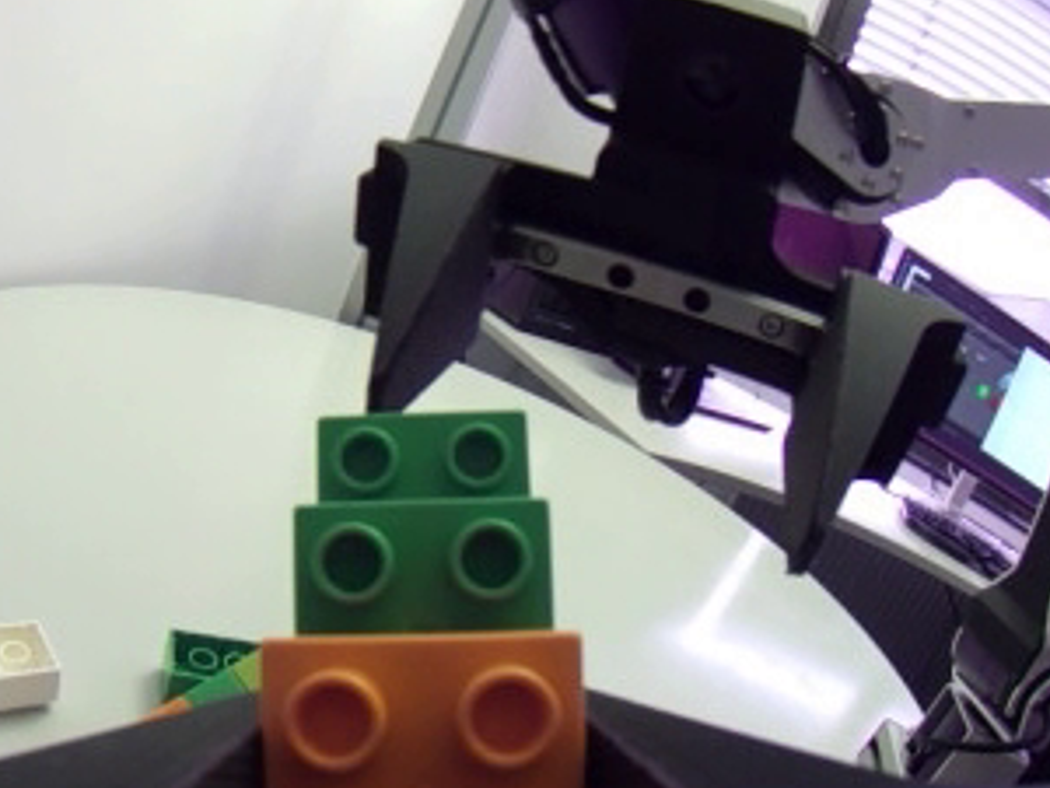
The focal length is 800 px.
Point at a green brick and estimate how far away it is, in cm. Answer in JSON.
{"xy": [414, 565], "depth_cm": 9.5}
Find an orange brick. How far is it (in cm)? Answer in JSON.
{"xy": [425, 723], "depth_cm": 8.0}
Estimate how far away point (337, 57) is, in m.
1.030
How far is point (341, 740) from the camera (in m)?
0.080
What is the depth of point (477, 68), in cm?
92.1
